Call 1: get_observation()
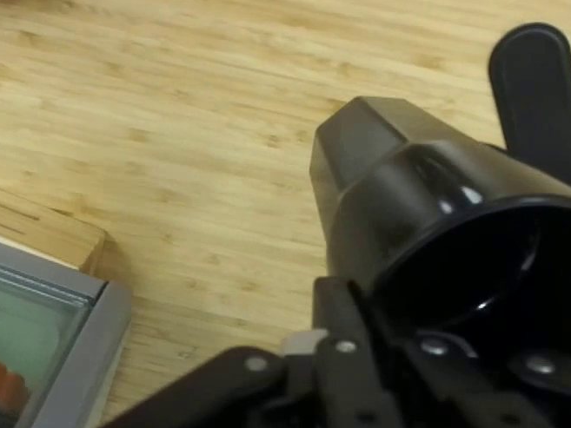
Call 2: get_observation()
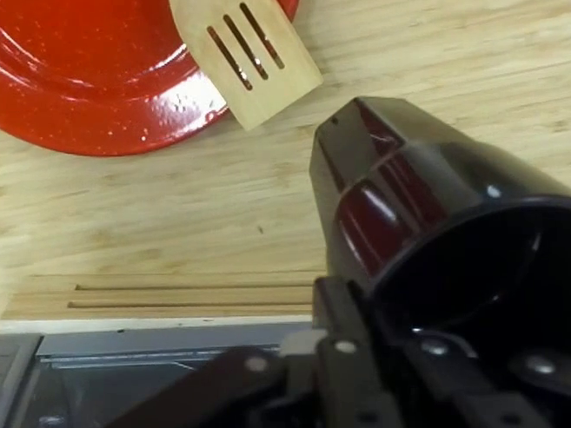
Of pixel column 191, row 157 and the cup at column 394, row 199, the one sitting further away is pixel column 191, row 157.
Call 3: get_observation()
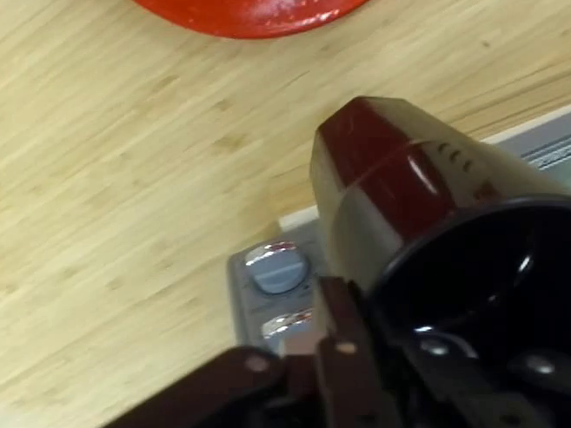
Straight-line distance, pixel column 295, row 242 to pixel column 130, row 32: 18 cm.
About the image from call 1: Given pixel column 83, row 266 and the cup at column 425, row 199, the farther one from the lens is pixel column 83, row 266.
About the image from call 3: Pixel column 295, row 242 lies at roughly 43 cm from the camera.
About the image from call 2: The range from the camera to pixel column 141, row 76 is 42 cm.
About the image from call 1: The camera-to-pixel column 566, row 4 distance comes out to 40 cm.
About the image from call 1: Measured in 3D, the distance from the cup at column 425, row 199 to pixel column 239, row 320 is 35 cm.
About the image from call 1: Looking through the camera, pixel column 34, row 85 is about 42 cm away.
